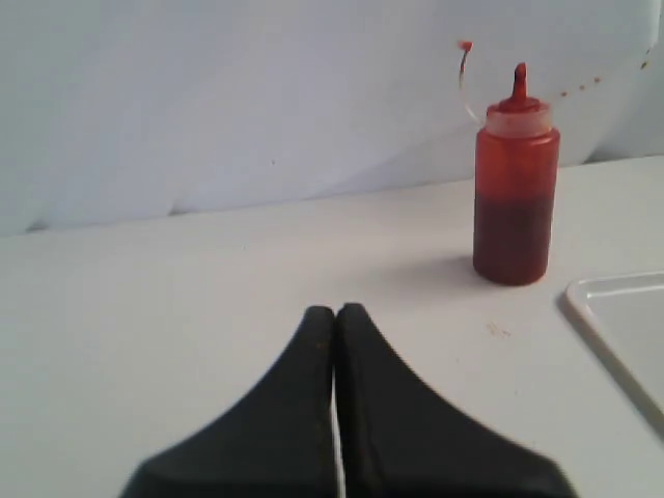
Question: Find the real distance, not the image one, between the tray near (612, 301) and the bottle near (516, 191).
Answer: roughly 13.0cm

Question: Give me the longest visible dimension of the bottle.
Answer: roughly 20.1cm

